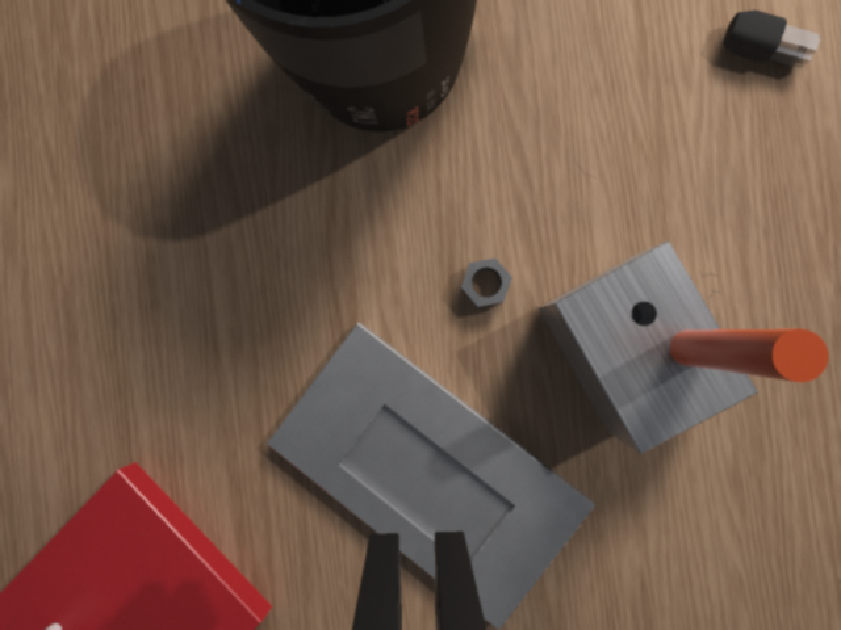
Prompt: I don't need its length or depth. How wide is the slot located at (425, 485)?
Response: Roughly 33 mm

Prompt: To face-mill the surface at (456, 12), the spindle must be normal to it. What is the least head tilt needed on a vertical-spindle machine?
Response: Roughly 88°

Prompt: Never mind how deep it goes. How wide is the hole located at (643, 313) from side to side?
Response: Roughly 9 mm

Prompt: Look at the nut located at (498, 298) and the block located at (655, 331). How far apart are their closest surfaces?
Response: Roughly 16 mm

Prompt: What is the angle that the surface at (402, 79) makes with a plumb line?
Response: Roughly 3°

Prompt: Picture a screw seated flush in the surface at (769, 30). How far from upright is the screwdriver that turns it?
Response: Roughly 0°

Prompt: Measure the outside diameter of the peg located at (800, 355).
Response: Roughly 13 mm

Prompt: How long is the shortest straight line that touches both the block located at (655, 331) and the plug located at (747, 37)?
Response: Roughly 97 mm

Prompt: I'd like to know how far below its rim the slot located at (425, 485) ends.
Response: Roughly 3 mm

